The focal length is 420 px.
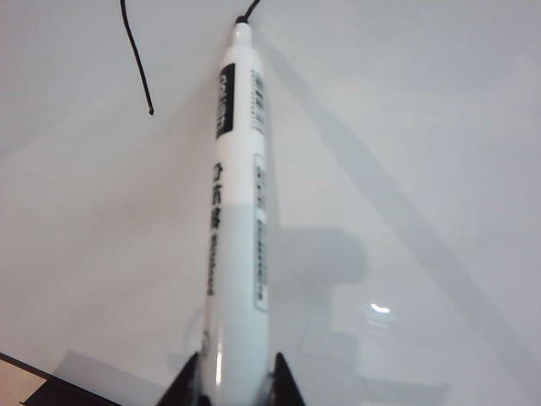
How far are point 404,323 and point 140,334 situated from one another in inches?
8.65

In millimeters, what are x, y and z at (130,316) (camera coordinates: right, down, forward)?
(-110, 89, 331)

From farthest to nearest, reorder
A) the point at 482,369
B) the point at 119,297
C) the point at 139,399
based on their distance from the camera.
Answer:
the point at 139,399 → the point at 119,297 → the point at 482,369

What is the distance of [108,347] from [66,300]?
0.200 feet

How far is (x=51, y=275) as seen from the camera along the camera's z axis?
34.4 cm

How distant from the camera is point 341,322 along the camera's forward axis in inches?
9.30

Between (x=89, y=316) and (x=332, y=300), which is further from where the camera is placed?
(x=89, y=316)

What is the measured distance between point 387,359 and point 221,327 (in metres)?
0.176

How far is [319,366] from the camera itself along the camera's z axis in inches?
10.56

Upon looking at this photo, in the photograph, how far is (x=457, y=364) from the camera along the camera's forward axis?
0.218 meters

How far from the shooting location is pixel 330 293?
0.758ft

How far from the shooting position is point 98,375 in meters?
0.435

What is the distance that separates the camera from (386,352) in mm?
234

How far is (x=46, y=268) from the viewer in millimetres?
341

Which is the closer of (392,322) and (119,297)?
(392,322)

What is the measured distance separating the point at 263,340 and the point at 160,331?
25.5 cm

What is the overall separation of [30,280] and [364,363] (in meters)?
0.288

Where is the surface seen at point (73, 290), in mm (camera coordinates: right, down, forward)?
(-160, 71, 343)

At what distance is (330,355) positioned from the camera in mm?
257

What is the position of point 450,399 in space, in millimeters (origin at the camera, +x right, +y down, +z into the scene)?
(102, 111, 236)

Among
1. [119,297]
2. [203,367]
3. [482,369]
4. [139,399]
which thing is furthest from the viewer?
[139,399]

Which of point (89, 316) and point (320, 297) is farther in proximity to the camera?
point (89, 316)

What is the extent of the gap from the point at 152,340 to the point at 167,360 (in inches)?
1.01
